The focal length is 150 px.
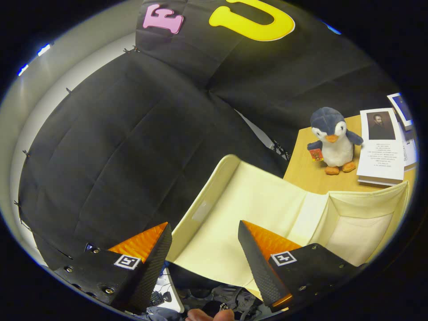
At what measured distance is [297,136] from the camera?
0.668 meters

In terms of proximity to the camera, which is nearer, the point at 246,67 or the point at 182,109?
the point at 246,67

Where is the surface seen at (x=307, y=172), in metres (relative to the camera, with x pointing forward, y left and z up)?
(0.476, -0.357, -0.045)

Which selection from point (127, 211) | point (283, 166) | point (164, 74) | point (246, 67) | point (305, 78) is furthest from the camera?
point (283, 166)

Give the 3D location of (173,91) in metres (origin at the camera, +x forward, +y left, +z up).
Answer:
(0.747, 0.225, 0.465)

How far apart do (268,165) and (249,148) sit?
0.615ft

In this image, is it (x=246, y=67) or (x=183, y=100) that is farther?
(x=183, y=100)

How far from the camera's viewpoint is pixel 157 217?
0.676 m

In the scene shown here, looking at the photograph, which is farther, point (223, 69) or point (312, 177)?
point (223, 69)

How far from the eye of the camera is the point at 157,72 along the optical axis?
0.705 meters

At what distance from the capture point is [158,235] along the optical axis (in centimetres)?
10.6

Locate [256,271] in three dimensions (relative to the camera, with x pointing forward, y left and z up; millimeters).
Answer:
(72, -33, -91)

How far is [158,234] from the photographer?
0.106 m

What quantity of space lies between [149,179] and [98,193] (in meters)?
0.297

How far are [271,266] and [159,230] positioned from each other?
0.101m

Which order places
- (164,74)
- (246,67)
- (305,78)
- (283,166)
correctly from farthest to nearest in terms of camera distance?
(283,166), (164,74), (246,67), (305,78)

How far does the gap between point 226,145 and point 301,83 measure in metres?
0.560

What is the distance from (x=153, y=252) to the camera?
77mm

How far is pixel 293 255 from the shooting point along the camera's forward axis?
0.063 metres

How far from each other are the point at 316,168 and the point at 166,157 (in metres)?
0.682

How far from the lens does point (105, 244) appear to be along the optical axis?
0.522m

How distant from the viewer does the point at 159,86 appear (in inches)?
28.44

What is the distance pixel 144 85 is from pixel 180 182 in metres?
0.690
